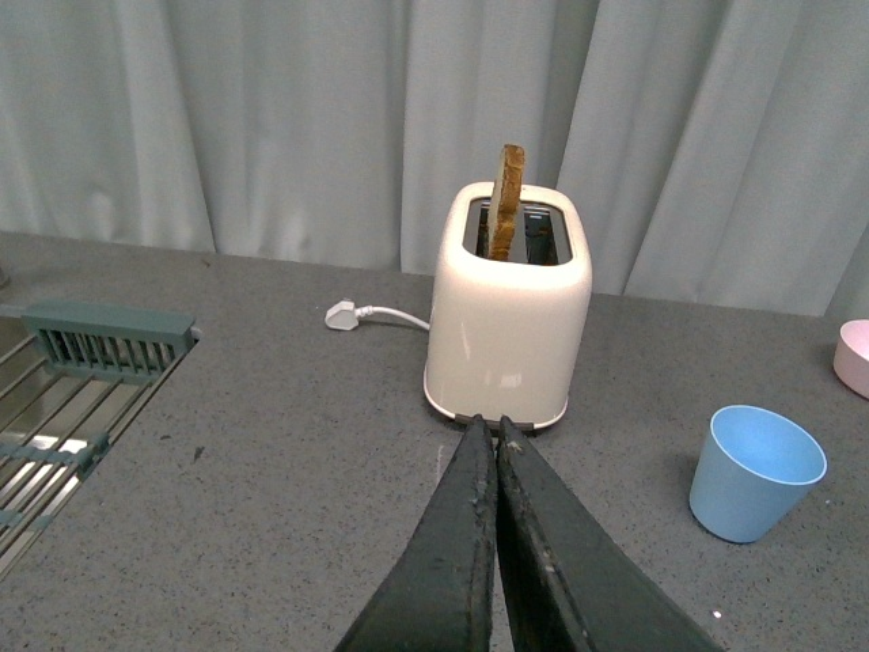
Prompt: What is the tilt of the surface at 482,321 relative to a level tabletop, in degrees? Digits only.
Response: 88

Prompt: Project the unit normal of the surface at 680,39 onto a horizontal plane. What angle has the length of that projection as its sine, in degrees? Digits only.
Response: 88

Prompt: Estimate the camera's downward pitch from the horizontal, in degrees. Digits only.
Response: 32

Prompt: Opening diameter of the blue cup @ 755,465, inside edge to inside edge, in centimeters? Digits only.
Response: 7.4

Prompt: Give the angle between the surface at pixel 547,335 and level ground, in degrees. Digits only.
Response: 89

